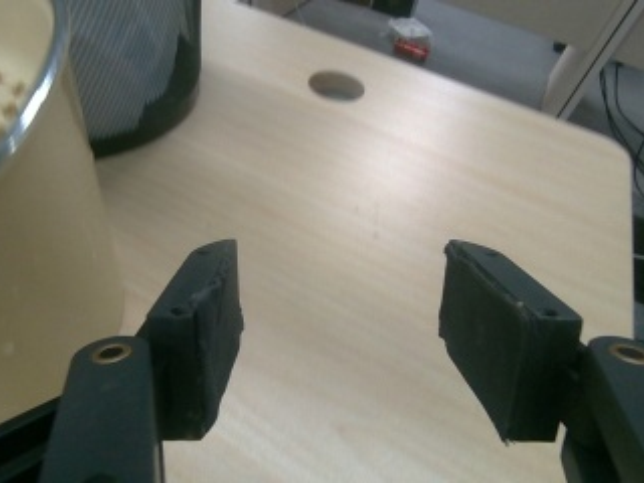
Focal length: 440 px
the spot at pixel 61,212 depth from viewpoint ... 13 centimeters
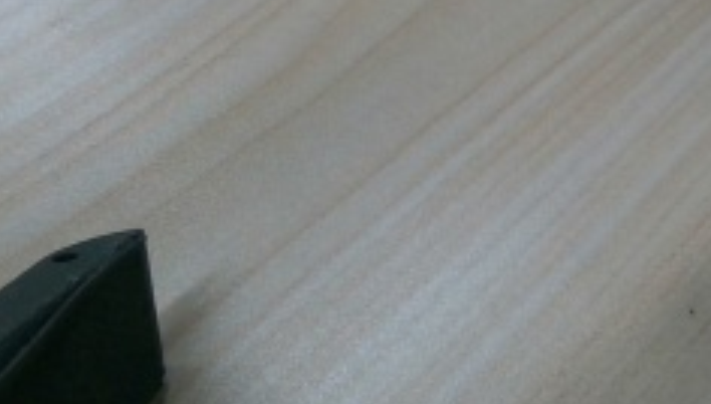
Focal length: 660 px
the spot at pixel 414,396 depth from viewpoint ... 12 centimeters
